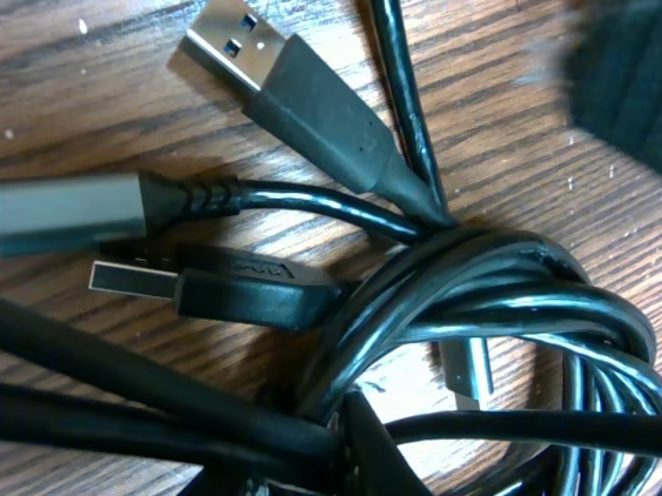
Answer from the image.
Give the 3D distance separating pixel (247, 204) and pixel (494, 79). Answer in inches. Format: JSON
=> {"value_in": 2.2}
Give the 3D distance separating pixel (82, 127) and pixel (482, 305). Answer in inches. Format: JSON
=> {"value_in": 3.2}
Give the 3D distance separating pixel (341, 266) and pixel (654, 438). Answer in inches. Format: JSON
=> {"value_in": 2.2}
